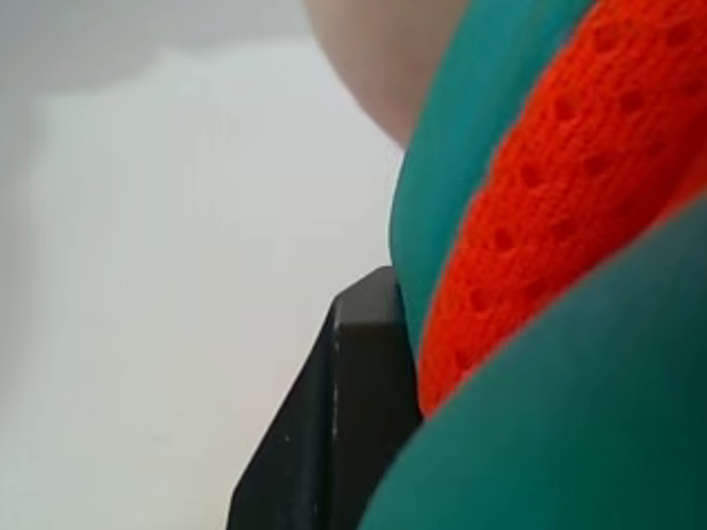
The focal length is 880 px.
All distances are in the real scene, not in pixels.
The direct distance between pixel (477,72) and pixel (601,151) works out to 1.3 cm.
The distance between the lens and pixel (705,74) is 6.2 cm.
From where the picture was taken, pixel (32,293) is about 28.2 cm away.
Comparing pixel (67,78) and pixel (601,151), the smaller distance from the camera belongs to pixel (601,151).
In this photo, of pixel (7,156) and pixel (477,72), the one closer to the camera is pixel (477,72).
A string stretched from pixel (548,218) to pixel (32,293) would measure 24.7 cm.
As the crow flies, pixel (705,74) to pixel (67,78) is 31.9 cm.
